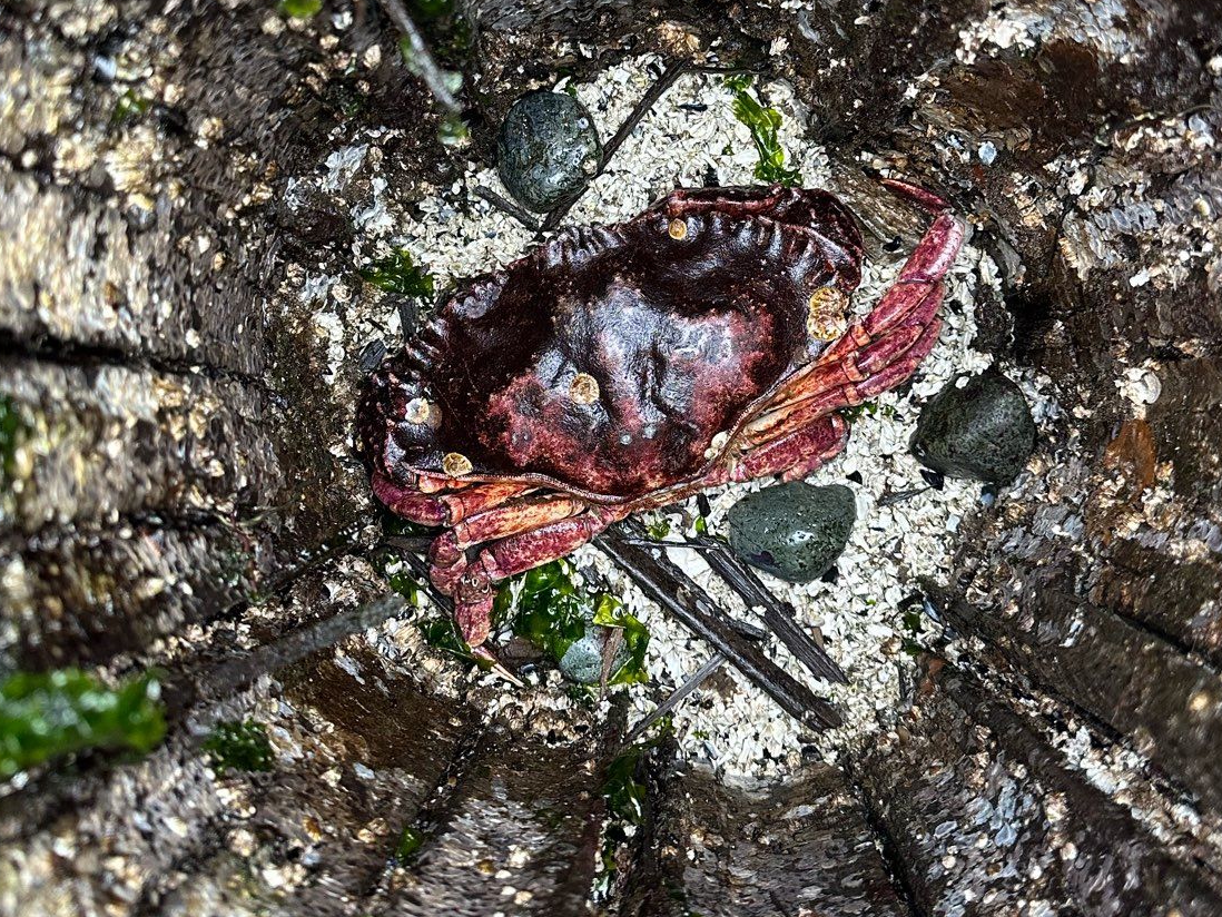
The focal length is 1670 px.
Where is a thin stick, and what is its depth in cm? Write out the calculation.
Position in the image: (711, 624)
Opposite edges: (607, 531), (836, 727)
Apparent size = √((836 − 607)² + (727 − 531)²) = 301 px
Physical size ≈ 6.9 cm
Distance from the camera = focal length × physical size / apparent size = 1670 × 6.9 / 301 = 38.3 cm
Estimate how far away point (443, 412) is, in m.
0.372
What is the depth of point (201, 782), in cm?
29.4
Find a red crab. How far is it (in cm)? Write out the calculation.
Position in the image: (638, 373)
Opposite edges: (375, 493), (958, 230)
Apparent size = √((958 − 375)² + (493 − 230)²) = 640 px
Physical size ≈ 14.3 cm
Distance from the camera = focal length × physical size / apparent size = 1670 × 14.3 / 640 = 37.3 cm
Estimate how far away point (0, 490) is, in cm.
27.3
